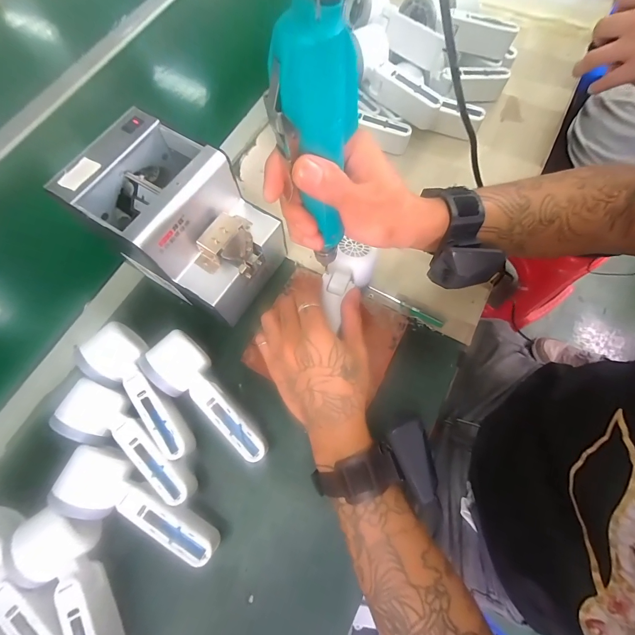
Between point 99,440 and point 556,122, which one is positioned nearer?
point 99,440

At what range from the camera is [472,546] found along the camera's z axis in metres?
0.420

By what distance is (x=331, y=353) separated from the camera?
0.285 meters

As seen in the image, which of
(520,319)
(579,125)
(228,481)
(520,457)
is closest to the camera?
(228,481)

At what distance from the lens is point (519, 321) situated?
976mm

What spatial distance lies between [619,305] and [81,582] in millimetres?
1505

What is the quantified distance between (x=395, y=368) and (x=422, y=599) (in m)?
0.207

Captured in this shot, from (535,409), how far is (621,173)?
30.3cm

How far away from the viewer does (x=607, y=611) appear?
0.213 m

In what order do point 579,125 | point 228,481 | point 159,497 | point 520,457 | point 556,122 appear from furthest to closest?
point 579,125 > point 556,122 > point 520,457 > point 228,481 > point 159,497

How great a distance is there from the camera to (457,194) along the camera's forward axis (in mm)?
278

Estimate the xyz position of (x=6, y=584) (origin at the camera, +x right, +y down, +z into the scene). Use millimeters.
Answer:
(-268, 230, 278)

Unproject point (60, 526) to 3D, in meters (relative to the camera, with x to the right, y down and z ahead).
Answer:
(-0.223, 0.181, 0.280)

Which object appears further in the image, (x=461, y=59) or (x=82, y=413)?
(x=461, y=59)

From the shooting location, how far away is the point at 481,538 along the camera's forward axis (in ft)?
1.367

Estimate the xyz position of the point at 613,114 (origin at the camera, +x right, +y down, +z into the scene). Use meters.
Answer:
(0.517, -0.356, 0.567)

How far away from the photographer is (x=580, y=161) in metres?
0.622

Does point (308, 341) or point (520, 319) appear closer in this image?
point (308, 341)

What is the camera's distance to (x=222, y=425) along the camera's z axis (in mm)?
327

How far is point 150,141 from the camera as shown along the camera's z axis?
32.8 cm

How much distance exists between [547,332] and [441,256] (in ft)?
3.564

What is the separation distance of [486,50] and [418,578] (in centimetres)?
65.2

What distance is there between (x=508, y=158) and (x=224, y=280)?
439mm
